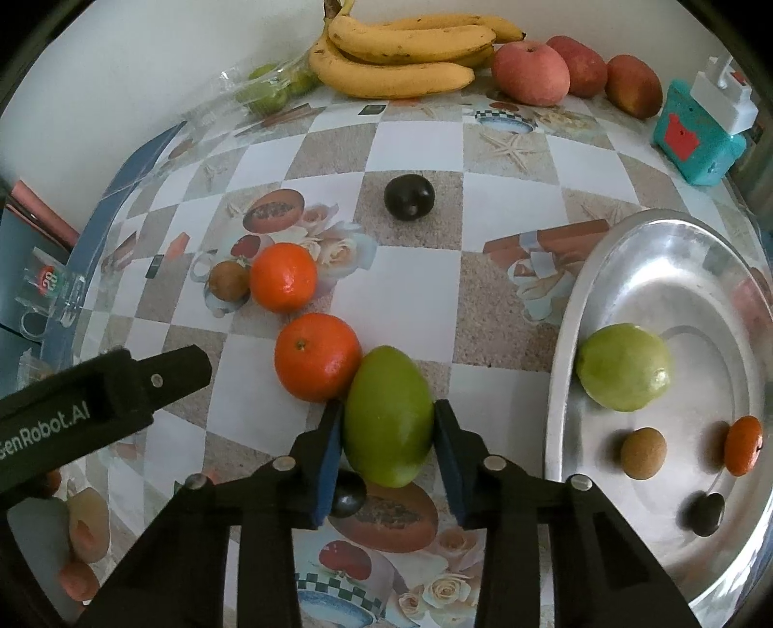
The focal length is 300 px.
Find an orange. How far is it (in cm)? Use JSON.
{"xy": [318, 351], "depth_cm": 11.6}
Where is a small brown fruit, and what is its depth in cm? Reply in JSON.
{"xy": [229, 278], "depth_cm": 15.4}
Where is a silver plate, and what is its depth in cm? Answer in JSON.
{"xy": [632, 273], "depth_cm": 11.9}
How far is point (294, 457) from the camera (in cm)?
8.4
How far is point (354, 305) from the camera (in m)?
0.155
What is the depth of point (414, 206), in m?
0.149
